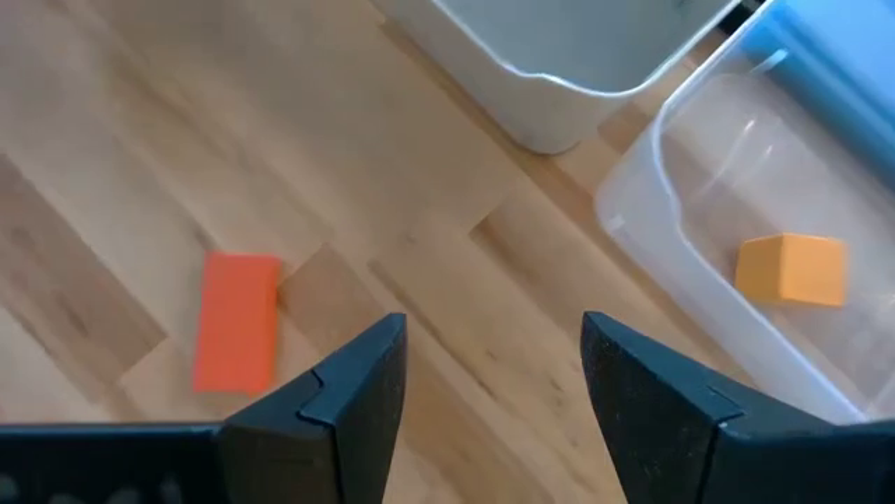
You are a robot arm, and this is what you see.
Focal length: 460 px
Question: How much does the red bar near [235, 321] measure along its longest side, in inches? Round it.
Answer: 2

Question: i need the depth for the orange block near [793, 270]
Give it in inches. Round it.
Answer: 8

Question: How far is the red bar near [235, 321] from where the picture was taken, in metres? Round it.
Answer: 0.20

